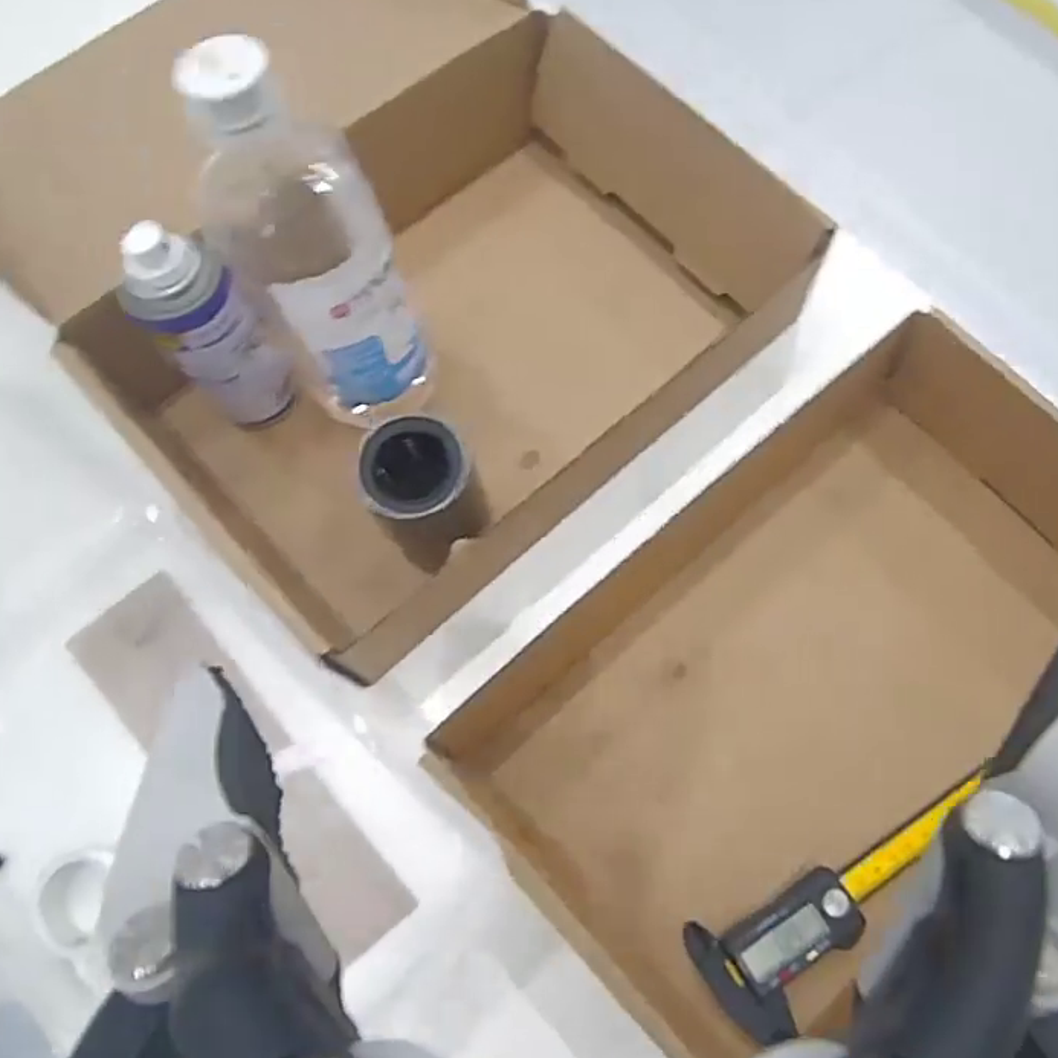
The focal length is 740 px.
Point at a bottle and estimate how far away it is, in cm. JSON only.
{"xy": [290, 208], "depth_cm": 25.8}
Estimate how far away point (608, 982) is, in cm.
26.8
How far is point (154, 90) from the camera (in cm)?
41.8
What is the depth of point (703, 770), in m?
0.352
